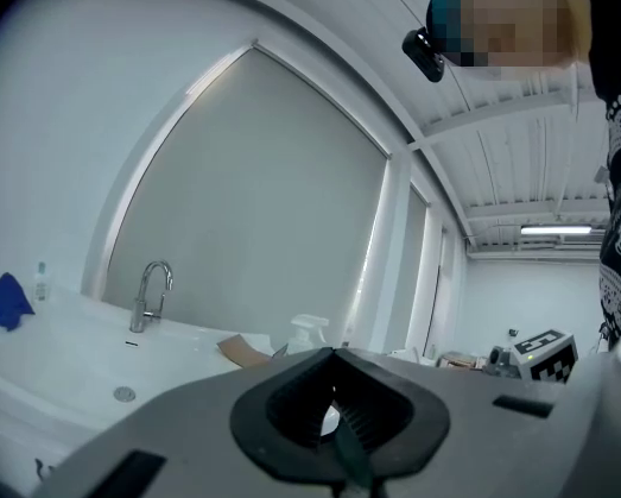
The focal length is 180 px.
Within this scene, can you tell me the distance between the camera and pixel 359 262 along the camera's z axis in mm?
1418

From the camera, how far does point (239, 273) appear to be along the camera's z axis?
2.950 feet

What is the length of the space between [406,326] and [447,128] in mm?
2203

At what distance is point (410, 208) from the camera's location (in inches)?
76.89

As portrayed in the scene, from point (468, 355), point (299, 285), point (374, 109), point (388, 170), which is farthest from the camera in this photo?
point (468, 355)

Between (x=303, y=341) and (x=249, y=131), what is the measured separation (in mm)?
1114

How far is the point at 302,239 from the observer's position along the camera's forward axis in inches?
44.24

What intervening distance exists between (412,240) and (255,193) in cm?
182.0

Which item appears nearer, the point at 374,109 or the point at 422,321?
the point at 374,109

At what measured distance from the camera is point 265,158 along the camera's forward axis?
998 mm

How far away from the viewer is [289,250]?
1.068 metres

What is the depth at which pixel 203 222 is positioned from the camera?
0.814 metres

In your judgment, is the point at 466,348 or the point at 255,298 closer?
the point at 255,298

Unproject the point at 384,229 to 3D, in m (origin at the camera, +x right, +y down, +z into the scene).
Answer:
(0.636, -0.173, 1.476)

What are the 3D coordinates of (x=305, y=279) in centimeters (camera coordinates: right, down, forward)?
(-3.2, 19.6, 112.8)

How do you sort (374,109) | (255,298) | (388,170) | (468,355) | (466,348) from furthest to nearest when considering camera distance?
(466,348) → (468,355) → (388,170) → (374,109) → (255,298)

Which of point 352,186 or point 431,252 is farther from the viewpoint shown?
point 431,252

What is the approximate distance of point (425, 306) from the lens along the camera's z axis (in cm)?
183.8

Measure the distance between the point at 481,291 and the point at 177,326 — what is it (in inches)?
183.67

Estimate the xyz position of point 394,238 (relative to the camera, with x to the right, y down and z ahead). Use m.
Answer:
(0.714, -0.099, 1.423)

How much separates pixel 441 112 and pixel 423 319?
2.321 m

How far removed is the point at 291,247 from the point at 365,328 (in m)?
0.842

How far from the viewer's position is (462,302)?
291.2cm
